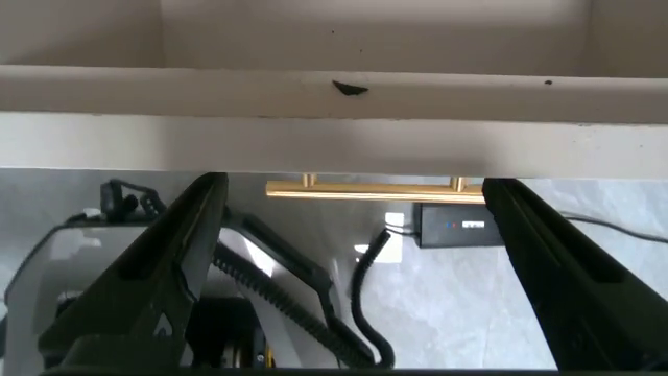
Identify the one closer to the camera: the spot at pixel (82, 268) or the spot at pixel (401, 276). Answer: spot at pixel (82, 268)
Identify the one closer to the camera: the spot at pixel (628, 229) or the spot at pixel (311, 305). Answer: spot at pixel (311, 305)
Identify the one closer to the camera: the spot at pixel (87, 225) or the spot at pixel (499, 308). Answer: spot at pixel (87, 225)
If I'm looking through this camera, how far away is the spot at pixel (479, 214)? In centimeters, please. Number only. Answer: 66.9
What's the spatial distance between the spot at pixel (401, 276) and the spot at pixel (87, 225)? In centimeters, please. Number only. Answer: 58.0
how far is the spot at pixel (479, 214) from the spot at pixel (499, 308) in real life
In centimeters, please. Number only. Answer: 26.4
